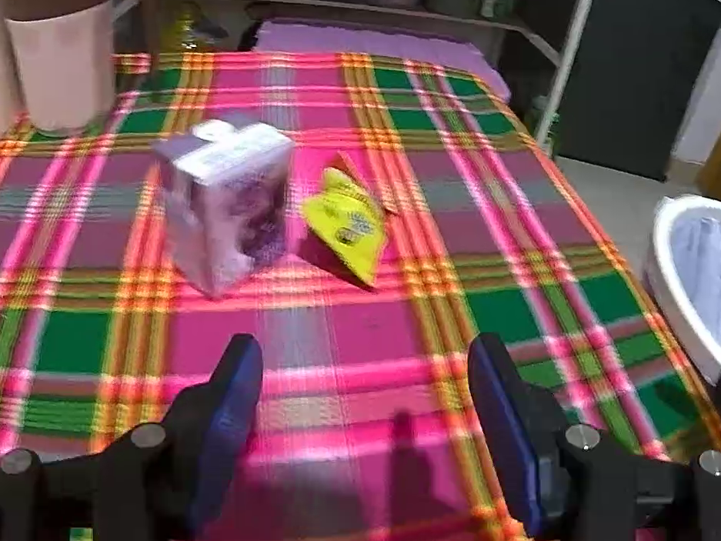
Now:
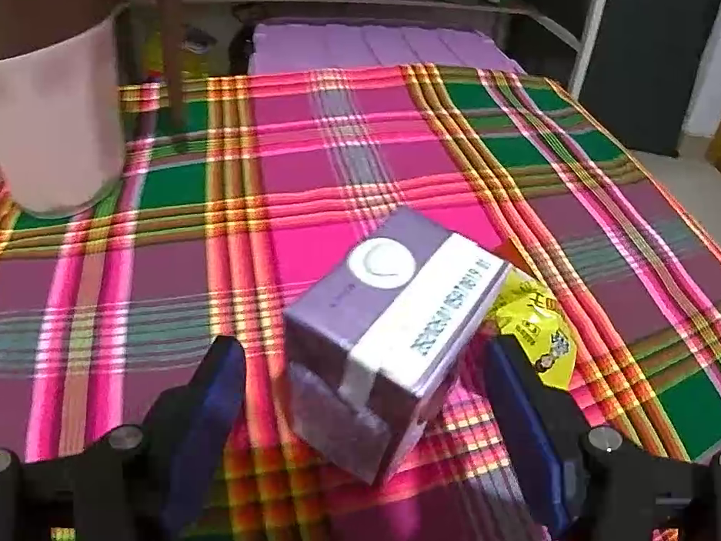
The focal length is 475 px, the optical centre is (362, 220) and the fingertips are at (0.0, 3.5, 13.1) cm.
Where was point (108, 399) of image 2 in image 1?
[66, 233]
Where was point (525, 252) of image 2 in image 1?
[385, 183]
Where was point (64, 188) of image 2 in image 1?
[67, 114]
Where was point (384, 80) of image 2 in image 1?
[320, 63]
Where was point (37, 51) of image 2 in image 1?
[59, 17]
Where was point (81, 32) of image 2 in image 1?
[89, 8]
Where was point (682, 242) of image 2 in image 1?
[544, 197]
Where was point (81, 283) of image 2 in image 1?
[67, 172]
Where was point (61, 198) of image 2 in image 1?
[64, 122]
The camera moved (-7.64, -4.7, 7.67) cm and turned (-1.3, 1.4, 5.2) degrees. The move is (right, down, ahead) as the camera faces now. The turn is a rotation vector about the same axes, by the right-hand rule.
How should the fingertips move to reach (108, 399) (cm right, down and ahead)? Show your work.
Same point in image 1: (66, 233)
Lens distortion: too large to triangulate
Estimated depth ≈ 14.6 cm
Right of the camera ≈ -9.3 cm
Down from the camera ≈ 6.5 cm
Offset = (right, down, depth) - fingertips = (-9.3, 6.5, 14.6) - (0.0, 3.5, 13.1) = (-9.3, 3.0, 1.5) cm
Would the fingertips close on that exact spot? no
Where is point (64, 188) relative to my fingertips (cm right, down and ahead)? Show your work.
Same point in image 1: (67, 114)
Lens distortion: too large to triangulate
Estimated depth ≈ 20.6 cm
Right of the camera ≈ -15.1 cm
Down from the camera ≈ -1.6 cm
Offset = (right, down, depth) - fingertips = (-15.1, -1.6, 20.6) - (0.0, 3.5, 13.1) = (-15.1, -5.1, 7.5) cm
Would the fingertips close on that exact spot? no
